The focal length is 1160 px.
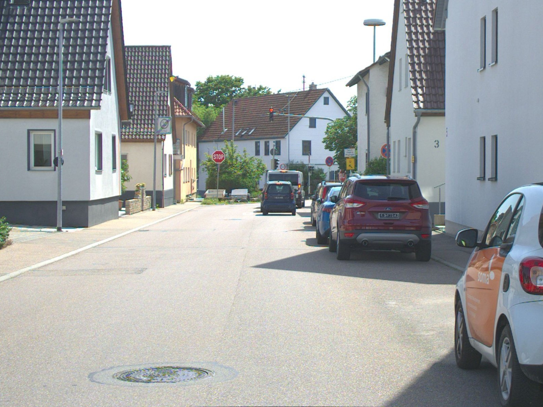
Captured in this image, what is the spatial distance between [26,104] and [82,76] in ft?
6.95

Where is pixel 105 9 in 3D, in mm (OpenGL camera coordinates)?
(-5766, 6692, -40417)

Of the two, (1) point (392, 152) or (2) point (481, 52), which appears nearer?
(2) point (481, 52)

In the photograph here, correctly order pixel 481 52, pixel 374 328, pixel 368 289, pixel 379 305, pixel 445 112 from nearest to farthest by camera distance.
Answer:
1. pixel 374 328
2. pixel 379 305
3. pixel 368 289
4. pixel 481 52
5. pixel 445 112

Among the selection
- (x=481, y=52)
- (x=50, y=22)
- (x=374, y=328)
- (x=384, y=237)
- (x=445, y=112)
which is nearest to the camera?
(x=374, y=328)

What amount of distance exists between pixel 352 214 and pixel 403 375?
1332 cm

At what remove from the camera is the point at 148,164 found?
218 ft

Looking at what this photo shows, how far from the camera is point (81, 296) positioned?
15550mm

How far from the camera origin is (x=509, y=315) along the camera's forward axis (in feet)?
25.1

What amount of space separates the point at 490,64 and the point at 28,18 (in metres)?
19.0

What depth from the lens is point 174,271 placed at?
19470mm

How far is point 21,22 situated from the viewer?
132 feet

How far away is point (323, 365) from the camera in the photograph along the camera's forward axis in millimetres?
9582

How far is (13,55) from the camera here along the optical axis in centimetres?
3924

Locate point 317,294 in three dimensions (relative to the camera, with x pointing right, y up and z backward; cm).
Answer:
(62, -122, -1569)

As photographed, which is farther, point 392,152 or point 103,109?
point 392,152

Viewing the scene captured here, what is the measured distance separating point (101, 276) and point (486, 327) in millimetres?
11217

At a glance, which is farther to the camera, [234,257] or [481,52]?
[481,52]

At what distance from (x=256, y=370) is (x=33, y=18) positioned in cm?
3284

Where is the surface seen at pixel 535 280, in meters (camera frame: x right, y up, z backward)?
(1.65, -0.48, -7.25)

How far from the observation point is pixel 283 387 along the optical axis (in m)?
8.52

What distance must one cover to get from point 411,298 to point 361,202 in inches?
273

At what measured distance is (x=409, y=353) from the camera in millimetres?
10271
